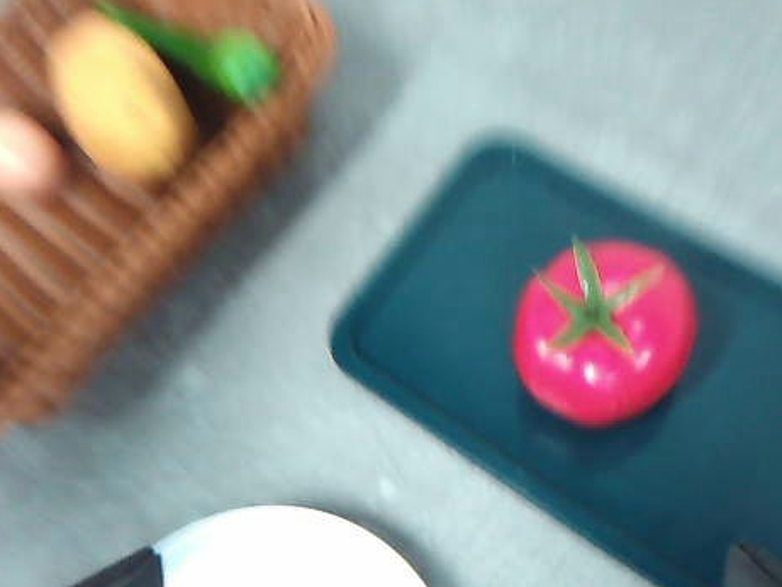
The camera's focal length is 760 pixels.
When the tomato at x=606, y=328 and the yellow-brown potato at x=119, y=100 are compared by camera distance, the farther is the yellow-brown potato.
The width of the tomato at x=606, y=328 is 8.2 cm.
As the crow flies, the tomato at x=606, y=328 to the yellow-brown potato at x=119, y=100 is 27.3 cm.
